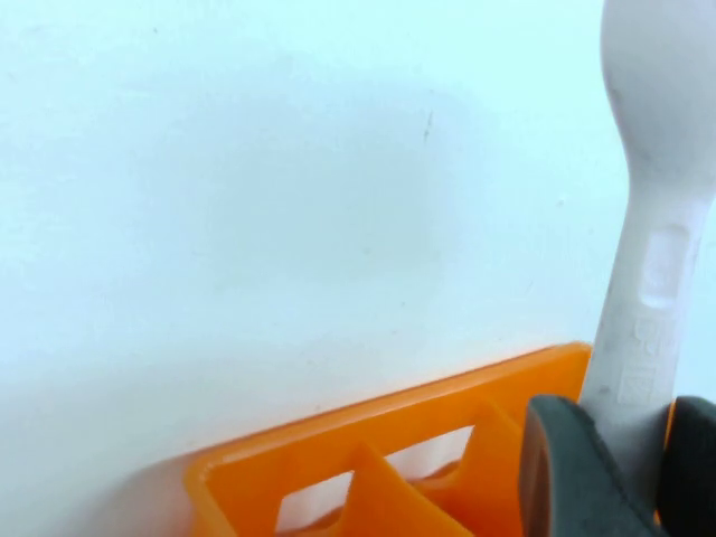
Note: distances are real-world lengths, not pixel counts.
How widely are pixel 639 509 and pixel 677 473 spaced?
3.1cm

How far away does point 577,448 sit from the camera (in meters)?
0.092

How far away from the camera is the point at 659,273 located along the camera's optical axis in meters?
0.110

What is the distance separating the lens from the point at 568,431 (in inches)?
3.81

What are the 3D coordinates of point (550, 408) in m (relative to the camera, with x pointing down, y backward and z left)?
(0.020, -0.105, -0.030)

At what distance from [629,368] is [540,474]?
2.8 cm

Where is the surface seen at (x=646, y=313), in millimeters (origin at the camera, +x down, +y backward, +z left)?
(6, -111, -48)

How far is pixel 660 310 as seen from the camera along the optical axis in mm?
111

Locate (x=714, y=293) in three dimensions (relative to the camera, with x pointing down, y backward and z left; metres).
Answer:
(0.010, -0.444, -0.235)

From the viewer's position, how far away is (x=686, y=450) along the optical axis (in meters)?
0.103

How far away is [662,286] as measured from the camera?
11.0 cm

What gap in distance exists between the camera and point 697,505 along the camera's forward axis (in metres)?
0.100

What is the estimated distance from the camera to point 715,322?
463 millimetres

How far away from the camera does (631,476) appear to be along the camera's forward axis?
111 mm
